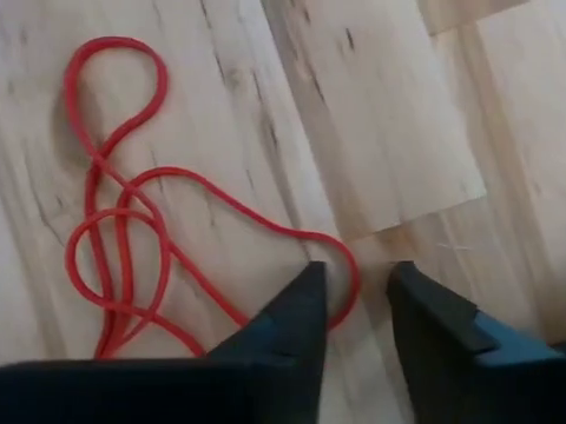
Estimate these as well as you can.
distance point x=97, y=330 and point x=130, y=143
Options: 54 mm | 112 mm
Answer: 54 mm
Please report the distance between the lens and point x=288, y=304.
Options: 22 mm | 76 mm | 41 mm
Answer: 76 mm
What's the distance to point x=130, y=143 from the camera position?
Options: 440 mm | 225 mm | 115 mm
Answer: 115 mm
Estimate the distance that separates point x=252, y=388 and point x=26, y=46.
Options: 255 mm | 130 mm | 34 mm | 66 mm
Answer: 130 mm
Could you estimate how far point x=92, y=357 is from the camera?
Options: 52 mm | 35 mm | 77 mm | 115 mm
Answer: 115 mm
Compute the norm of the vector from point x=552, y=269 to point x=92, y=357.
Options: 246 mm | 462 mm | 69 mm | 131 mm
Answer: 131 mm
